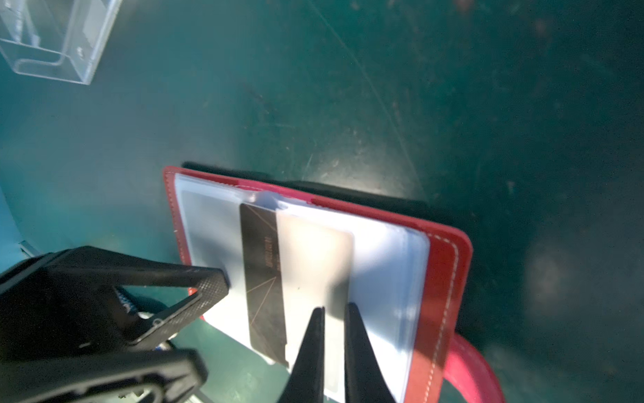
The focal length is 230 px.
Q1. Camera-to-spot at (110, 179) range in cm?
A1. 19.0 centimetres

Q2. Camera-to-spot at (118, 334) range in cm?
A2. 12.0 centimetres

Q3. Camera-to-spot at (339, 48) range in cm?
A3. 7.8 centimetres

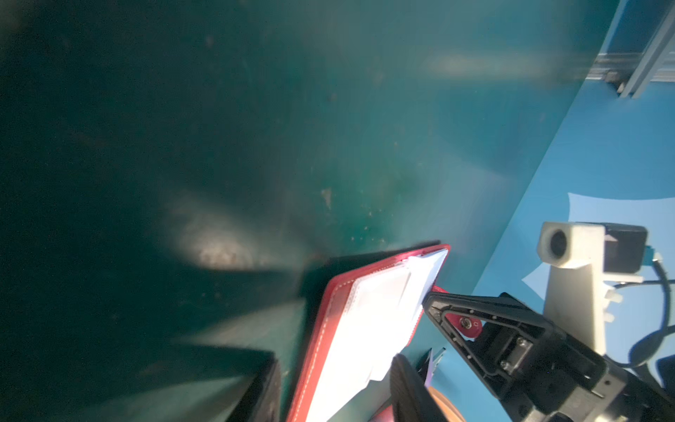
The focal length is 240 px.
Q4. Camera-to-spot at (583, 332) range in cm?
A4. 15.9 centimetres

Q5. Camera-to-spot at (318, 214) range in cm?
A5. 7.9 centimetres

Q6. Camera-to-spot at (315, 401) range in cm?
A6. 12.1 centimetres

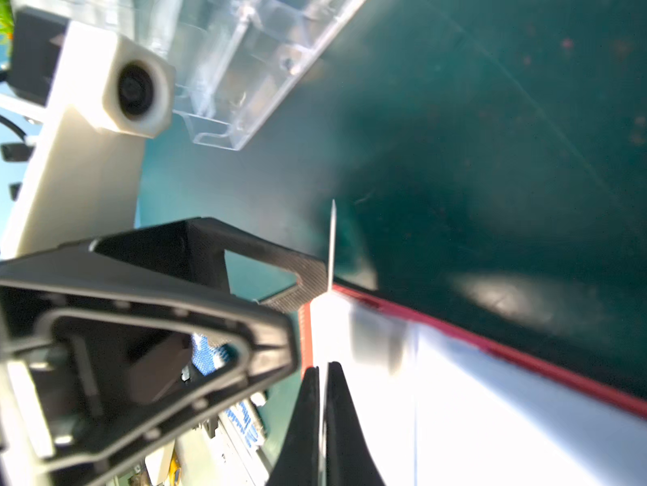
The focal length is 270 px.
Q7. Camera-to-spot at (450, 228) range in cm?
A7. 10.1 centimetres

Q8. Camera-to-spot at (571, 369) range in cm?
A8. 8.4 centimetres

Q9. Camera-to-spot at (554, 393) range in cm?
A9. 8.5 centimetres

